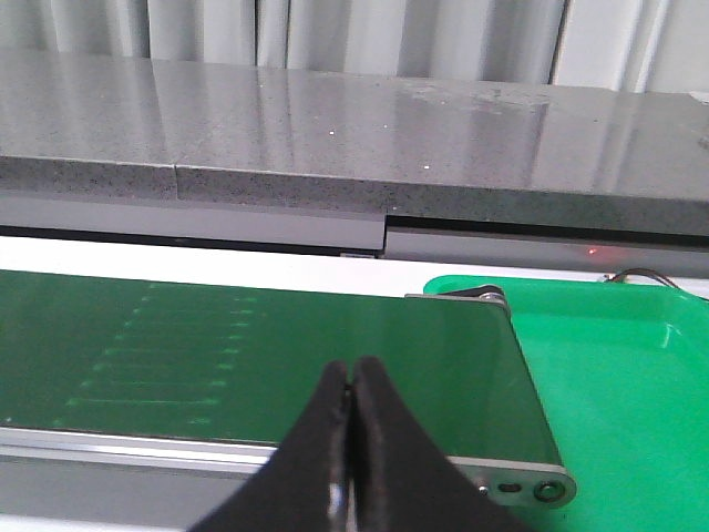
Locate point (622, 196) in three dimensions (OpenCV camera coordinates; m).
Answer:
(0.273, -0.057, 0.554)

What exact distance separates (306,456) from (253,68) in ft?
3.580

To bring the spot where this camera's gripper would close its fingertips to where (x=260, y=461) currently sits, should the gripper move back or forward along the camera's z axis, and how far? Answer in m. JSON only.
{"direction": "forward", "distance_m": 0.165}

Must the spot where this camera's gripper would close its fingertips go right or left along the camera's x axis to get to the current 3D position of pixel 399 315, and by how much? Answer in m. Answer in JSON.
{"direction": "right", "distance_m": 0.032}

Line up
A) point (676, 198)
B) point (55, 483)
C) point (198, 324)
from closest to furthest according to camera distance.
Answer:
1. point (55, 483)
2. point (198, 324)
3. point (676, 198)

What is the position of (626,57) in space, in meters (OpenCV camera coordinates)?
(0.529, -0.376, 1.056)

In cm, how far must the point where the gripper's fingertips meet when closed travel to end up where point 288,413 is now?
19.6

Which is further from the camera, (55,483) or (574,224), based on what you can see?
(574,224)

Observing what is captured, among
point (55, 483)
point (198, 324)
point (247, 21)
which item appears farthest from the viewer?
point (247, 21)

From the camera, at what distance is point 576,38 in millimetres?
1060

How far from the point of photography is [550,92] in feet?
3.337

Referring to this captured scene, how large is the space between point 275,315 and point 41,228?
1.256 ft

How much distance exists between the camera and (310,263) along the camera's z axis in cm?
59.1

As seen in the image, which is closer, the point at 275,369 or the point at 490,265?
the point at 275,369

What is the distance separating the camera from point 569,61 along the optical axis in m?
1.081

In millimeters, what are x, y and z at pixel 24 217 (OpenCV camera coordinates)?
(-361, -39, 610)

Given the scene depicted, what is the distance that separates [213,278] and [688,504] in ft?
1.407

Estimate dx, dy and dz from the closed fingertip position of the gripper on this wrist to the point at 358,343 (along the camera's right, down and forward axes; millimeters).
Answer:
(2, 27, 241)

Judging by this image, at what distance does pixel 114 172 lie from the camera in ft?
1.852

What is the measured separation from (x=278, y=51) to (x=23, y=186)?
2.080ft

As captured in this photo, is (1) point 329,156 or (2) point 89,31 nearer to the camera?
(1) point 329,156

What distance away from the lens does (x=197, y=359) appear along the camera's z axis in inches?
13.24

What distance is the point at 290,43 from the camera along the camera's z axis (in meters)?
1.070

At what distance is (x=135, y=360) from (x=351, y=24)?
0.924 meters

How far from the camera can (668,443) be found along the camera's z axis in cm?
38.6

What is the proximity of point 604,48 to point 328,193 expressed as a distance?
78.8 centimetres

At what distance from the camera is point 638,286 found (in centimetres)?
51.4
